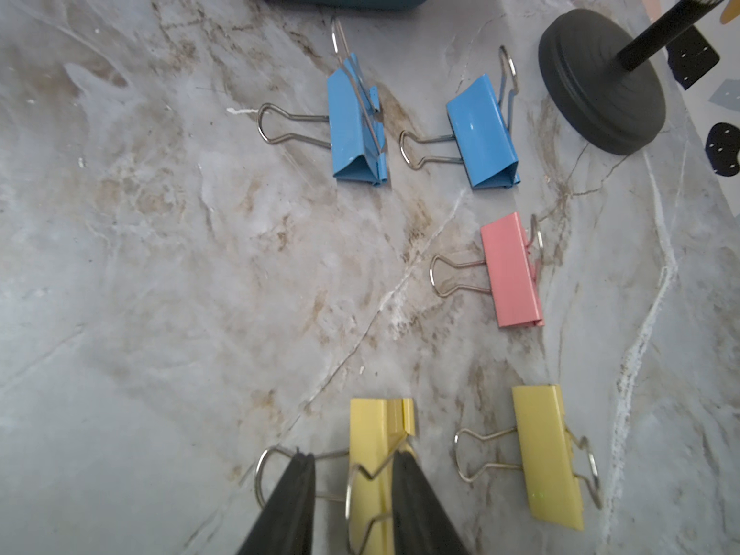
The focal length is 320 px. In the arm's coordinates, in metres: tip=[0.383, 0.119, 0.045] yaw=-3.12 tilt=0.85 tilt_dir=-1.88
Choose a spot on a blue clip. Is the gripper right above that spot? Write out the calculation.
Blue clip: pixel (480, 126)
Where the gripper would land: (328, 454)
Offset right in the image ≈ 0.073 m
Offset up in the image ≈ 0.148 m
Image right, in the arm's axes = (cos(yaw), sin(yaw)) = (cos(-3.12), sin(-3.12)) = (-1.000, -0.022)
Image up, in the arm's axes = (-sin(yaw), cos(yaw)) = (0.022, -1.000)
Move = offset right * image right + offset up * image up = 0.073 * (-1.000, -0.022) + 0.148 * (0.022, -1.000) = (-0.070, -0.150) m
Target = tip + move = (0.383, 0.119) + (-0.070, -0.150) = (0.313, -0.031) m
Length of the move = sqrt((-0.070)^2 + (-0.150)^2) = 0.166 m
Lined up (within 0.02 m)? 0.166 >= 0.02, so no
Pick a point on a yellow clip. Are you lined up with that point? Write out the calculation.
Yellow clip: pixel (553, 489)
Where the gripper would land: (328, 454)
Offset right in the image ≈ 0.093 m
Offset up in the image ≈ -0.014 m
Image right, in the arm's axes = (cos(yaw), sin(yaw)) = (cos(-3.12), sin(-3.12)) = (-1.000, -0.022)
Image up, in the arm's axes = (-sin(yaw), cos(yaw)) = (0.022, -1.000)
Move = offset right * image right + offset up * image up = 0.093 * (-1.000, -0.022) + (-0.014) * (0.022, -1.000) = (-0.093, 0.012) m
Target = tip + move = (0.383, 0.119) + (-0.093, 0.012) = (0.290, 0.131) m
Length of the move = sqrt((-0.093)^2 + 0.012^2) = 0.094 m
Lined up (within 0.02 m)? 0.094 >= 0.02, so no
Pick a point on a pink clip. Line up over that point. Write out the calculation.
Pink clip: pixel (505, 242)
Where the gripper would land: (328, 454)
Offset right in the image ≈ 0.084 m
Offset up in the image ≈ 0.088 m
Image right, in the arm's axes = (cos(yaw), sin(yaw)) = (cos(-3.12), sin(-3.12)) = (-1.000, -0.022)
Image up, in the arm's axes = (-sin(yaw), cos(yaw)) = (0.022, -1.000)
Move = offset right * image right + offset up * image up = 0.084 * (-1.000, -0.022) + 0.088 * (0.022, -1.000) = (-0.082, -0.090) m
Target = tip + move = (0.383, 0.119) + (-0.082, -0.090) = (0.301, 0.029) m
Length of the move = sqrt((-0.082)^2 + (-0.090)^2) = 0.122 m
Lined up to begin with (within 0.02 m)? 0.122 >= 0.02, so no
